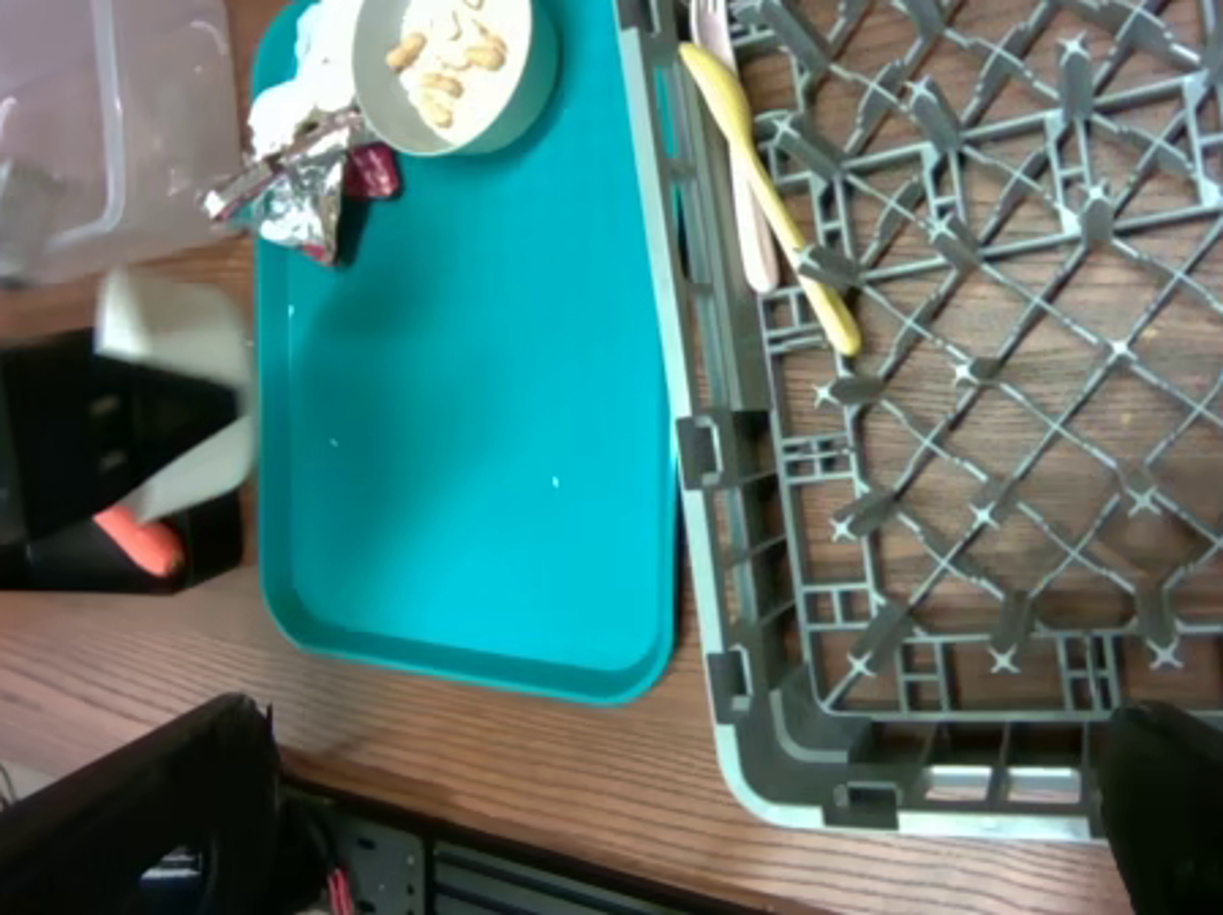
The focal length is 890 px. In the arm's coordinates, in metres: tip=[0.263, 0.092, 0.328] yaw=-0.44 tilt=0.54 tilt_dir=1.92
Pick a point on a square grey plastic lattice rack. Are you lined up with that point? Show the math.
Square grey plastic lattice rack: at (1006, 507)
Going straight down, the gripper lands at: (979, 465)
Offset right in the picture ≈ 0.012 m
Offset up in the picture ≈ -0.018 m
Picture right, in the arm's axes = (cos(yaw), sin(yaw)) = (cos(-0.44), sin(-0.44)) = (0.905, -0.426)
Picture up, in the arm's axes = (-sin(yaw), cos(yaw)) = (0.426, 0.905)
Move = offset right × picture right + offset up × picture up = 0.012 × (0.905, -0.426) + (-0.018) × (0.426, 0.905) = (0.003, -0.021) m
New position = tip + move = (0.263, 0.092) + (0.003, -0.021) = (0.266, 0.071) m
Distance to move = √(0.003² + (-0.021)²) = 0.021 m
Lined up (within 0.02 m)? 0.021 ≥ 0.02, so no
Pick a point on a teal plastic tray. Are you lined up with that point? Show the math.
Teal plastic tray: at (467, 469)
Going straight down, the gripper lands at: (979, 465)
Offset right in the picture ≈ -0.290 m
Offset up in the picture ≈ -0.018 m
Picture right, in the arm's axes = (cos(yaw), sin(yaw)) = (cos(-0.44), sin(-0.44)) = (0.905, -0.426)
Picture up, in the arm's axes = (-sin(yaw), cos(yaw)) = (0.426, 0.905)
Move = offset right × picture right + offset up × picture up = -0.290 × (0.905, -0.426) + (-0.018) × (0.426, 0.905) = (-0.270, 0.107) m
New position = tip + move = (0.263, 0.092) + (-0.270, 0.107) = (-0.007, 0.199) m
Distance to move = √((-0.270)² + 0.107²) = 0.290 m
Lined up (within 0.02 m)? 0.290 ≥ 0.02, so no
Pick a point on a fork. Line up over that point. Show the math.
Fork: at (709, 17)
Going straight down, the gripper lands at: (979, 465)
Offset right in the picture ≈ -0.122 m
Offset up in the picture ≈ 0.206 m
Picture right, in the arm's axes = (cos(yaw), sin(yaw)) = (cos(-0.44), sin(-0.44)) = (0.905, -0.426)
Picture up, in the arm's axes = (-sin(yaw), cos(yaw)) = (0.426, 0.905)
Move = offset right × picture right + offset up × picture up = -0.122 × (0.905, -0.426) + 0.206 × (0.426, 0.905) = (-0.023, 0.238) m
New position = tip + move = (0.263, 0.092) + (-0.023, 0.238) = (0.240, 0.330) m
Distance to move = √((-0.023)² + 0.238²) = 0.239 m
Lined up already (within 0.02 m)? 0.239 ≥ 0.02, so no
